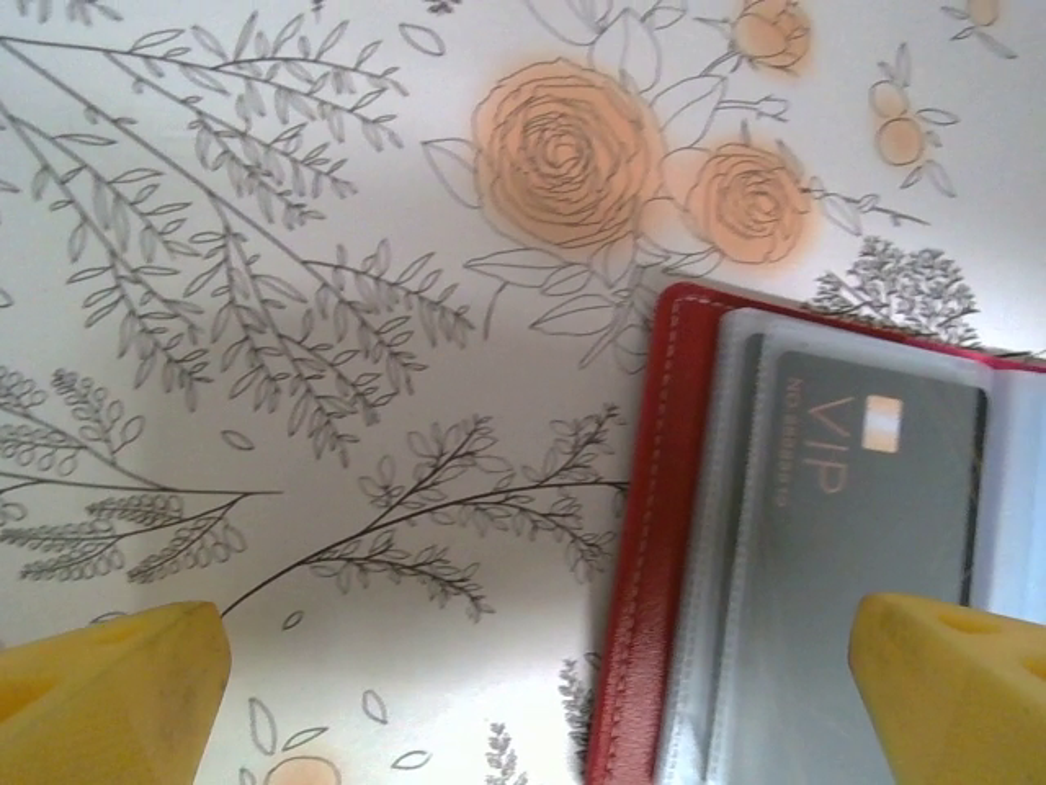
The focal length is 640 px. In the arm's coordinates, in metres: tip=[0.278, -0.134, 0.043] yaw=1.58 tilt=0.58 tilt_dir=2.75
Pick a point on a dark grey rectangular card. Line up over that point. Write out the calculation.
Dark grey rectangular card: at (867, 491)
Going straight down, the gripper lands at: (502, 584)
Offset right in the image: about 0.075 m
Offset up in the image: about 0.016 m
Image right, in the arm's axes = (cos(yaw), sin(yaw)) = (cos(1.58), sin(1.58)) = (-0.009, 1.000)
Image up, in the arm's axes = (-sin(yaw), cos(yaw)) = (-1.000, -0.009)
Move = offset right * image right + offset up * image up = 0.075 * (-0.009, 1.000) + 0.016 * (-1.000, -0.009) = (-0.017, 0.075) m
New position = tip + move = (0.278, -0.134) + (-0.017, 0.075) = (0.261, -0.059) m
Length of the move = sqrt((-0.017)^2 + 0.075^2) = 0.077 m
Lined up already (within 0.02 m)? 0.077 >= 0.02, so no
